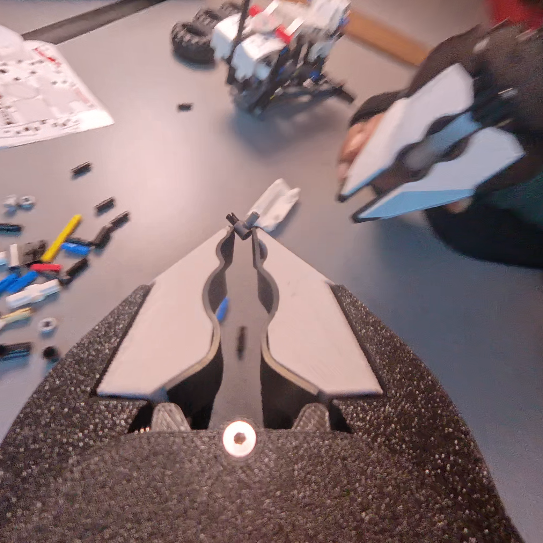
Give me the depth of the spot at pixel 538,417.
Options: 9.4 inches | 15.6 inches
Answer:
9.4 inches
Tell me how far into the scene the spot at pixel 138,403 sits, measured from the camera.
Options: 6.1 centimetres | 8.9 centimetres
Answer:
6.1 centimetres
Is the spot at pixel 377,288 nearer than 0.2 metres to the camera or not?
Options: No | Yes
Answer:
No
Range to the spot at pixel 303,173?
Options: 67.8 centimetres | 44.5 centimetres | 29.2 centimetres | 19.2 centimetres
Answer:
29.2 centimetres
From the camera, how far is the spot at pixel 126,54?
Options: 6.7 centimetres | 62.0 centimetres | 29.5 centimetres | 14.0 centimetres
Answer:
29.5 centimetres
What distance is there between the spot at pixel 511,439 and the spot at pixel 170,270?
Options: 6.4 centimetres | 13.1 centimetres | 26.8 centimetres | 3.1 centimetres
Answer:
26.8 centimetres
